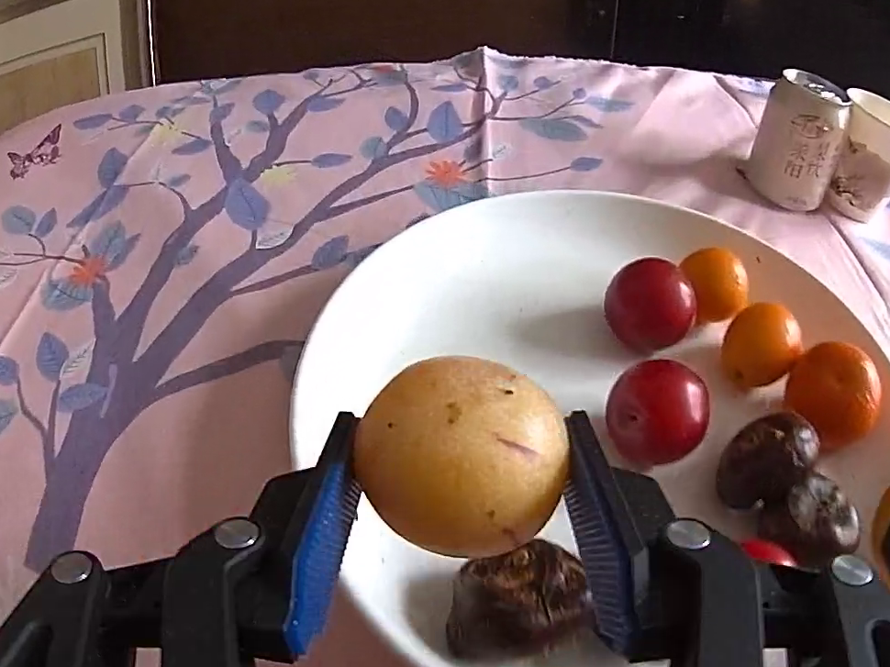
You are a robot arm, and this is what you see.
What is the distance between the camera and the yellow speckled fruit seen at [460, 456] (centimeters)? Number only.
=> 9.6
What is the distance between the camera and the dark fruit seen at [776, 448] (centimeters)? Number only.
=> 17.0
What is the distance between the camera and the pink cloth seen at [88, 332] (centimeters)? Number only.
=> 24.1
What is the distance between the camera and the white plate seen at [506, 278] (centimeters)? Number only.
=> 26.7
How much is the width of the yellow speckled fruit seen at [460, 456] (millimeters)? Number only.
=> 40
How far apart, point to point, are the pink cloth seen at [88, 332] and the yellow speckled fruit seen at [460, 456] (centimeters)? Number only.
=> 23.8
